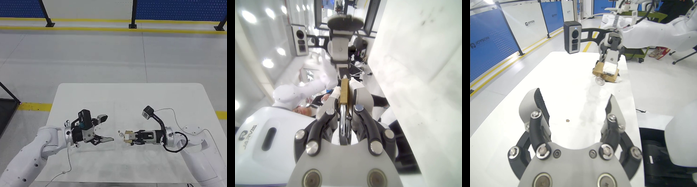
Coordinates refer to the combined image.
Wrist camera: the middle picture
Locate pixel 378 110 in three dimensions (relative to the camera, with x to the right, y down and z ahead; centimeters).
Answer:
(41.4, 27.6, 112.9)

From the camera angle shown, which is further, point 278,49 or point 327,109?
point 278,49

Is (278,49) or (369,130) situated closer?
(369,130)

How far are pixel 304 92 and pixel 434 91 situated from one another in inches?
22.25

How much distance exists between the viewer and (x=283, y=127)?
279mm

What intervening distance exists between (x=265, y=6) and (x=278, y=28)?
0.879 meters

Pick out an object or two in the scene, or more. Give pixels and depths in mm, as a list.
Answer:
- chromed shackle [343, 120]: 88 mm
- lock [344, 92]: 94 mm

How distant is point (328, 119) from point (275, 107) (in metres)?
0.428

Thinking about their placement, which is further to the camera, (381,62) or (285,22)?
(285,22)

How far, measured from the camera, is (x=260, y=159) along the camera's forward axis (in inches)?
8.10

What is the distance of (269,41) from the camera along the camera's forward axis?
335.2cm

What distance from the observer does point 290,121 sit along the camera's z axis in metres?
0.305

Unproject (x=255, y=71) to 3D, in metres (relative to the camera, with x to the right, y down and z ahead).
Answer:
(-3.580, -0.724, 3.092)

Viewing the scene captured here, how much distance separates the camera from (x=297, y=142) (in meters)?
0.066

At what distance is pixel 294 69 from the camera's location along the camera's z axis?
14.231 ft

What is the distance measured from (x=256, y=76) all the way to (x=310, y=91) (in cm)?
440.6

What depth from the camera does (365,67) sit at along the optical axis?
2.234 m

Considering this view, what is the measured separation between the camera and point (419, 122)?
202mm
